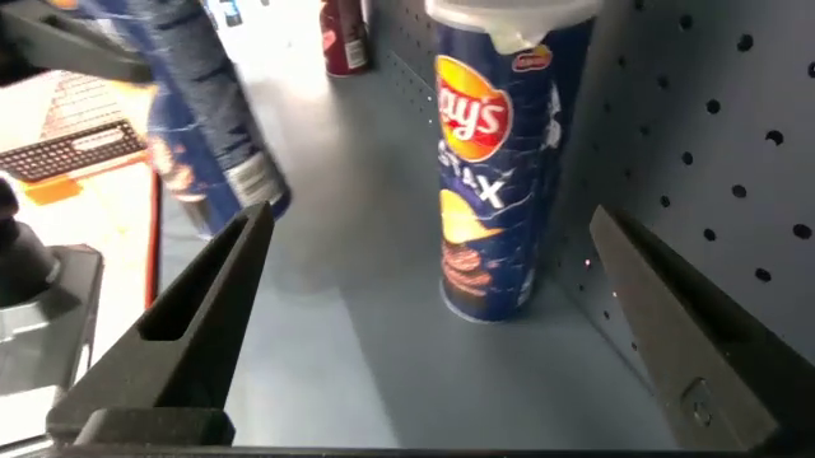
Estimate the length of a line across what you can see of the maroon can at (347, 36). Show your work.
Physical size ≈ 5.7 cm
Edge pixels: (322, 39), (366, 34)
Apparent size = sqrt((366 - 322)^2 + (39 - 34)^2) = 44 px
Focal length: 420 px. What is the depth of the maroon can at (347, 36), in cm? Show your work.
Distance = focal length * physical size / apparent size = 420 * 5.7 / 44 = 54.4 cm
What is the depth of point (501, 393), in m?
0.263
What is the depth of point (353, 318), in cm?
30.8
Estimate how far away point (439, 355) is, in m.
0.283
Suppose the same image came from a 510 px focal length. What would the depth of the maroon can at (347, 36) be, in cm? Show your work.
Distance = focal length * physical size / apparent size = 510 * 5.7 / 44 = 66.1 cm
